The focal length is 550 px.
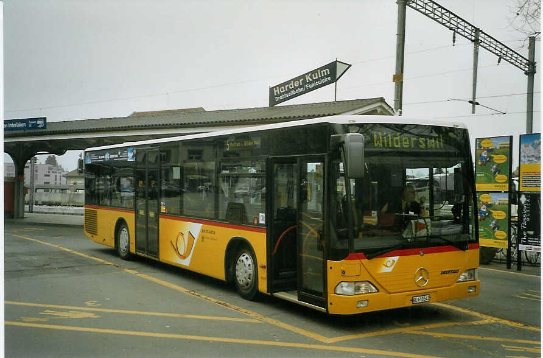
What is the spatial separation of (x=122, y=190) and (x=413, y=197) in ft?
27.8

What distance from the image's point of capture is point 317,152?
738 centimetres

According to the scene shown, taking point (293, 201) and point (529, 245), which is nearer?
point (293, 201)

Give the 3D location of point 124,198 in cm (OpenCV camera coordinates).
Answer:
(-360, 48, 1359)

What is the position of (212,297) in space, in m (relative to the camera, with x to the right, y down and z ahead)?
(-0.99, 1.98, 9.25)

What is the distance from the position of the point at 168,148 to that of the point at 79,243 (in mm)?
8297

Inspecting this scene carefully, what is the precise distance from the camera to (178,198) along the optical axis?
11.1 metres

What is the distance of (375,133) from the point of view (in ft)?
23.5

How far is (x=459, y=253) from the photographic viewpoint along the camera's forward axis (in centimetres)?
755

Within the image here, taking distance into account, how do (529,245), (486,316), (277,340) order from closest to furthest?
1. (277,340)
2. (486,316)
3. (529,245)

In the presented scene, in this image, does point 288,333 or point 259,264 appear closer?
point 288,333

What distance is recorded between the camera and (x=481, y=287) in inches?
406

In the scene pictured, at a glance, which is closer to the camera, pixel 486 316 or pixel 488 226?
pixel 486 316

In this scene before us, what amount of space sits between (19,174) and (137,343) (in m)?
26.9

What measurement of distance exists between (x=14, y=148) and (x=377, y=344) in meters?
27.8

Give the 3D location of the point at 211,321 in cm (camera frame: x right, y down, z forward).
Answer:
(-81, 193, 749)

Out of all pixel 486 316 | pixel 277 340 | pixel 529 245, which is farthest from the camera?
pixel 529 245

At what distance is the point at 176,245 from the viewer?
11.1 metres

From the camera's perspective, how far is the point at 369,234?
6938 millimetres

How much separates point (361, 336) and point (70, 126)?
22704 millimetres

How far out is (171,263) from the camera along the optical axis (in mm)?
11414

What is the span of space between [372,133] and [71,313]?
4.92 metres

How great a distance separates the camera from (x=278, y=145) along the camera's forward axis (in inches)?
324
